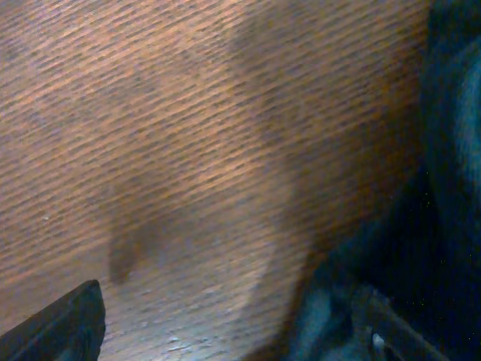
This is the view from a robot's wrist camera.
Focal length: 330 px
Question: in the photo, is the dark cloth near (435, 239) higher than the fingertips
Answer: yes

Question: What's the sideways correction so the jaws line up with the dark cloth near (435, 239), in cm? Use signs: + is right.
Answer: 5.9

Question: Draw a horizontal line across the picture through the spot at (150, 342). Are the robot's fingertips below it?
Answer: no

